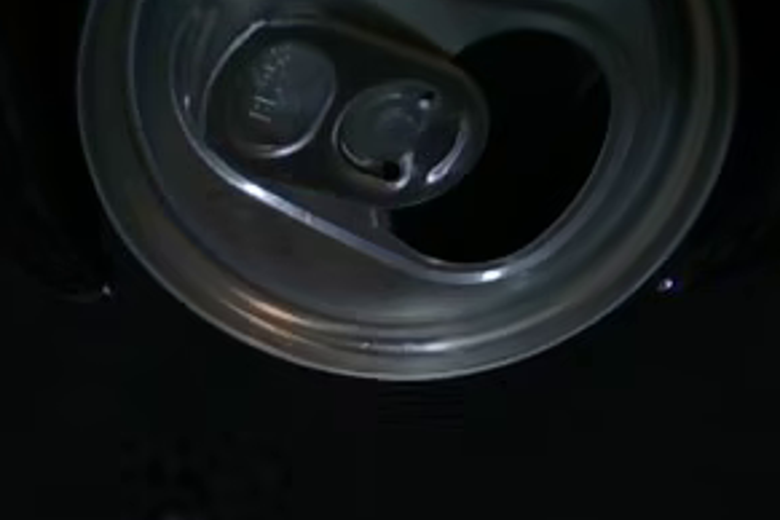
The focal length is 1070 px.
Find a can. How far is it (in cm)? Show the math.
Pixel: (408, 60)
Edges: (81, 62), (735, 62)
Size in pixels = 735 − 81 = 654 px
Actual size ≈ 4.9 cm
Distance = focal length × actual size / size in pixels = 1070 × 4.9 / 654 = 8.0 cm
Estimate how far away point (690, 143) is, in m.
0.083
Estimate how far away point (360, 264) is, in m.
0.093
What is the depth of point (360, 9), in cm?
7.8
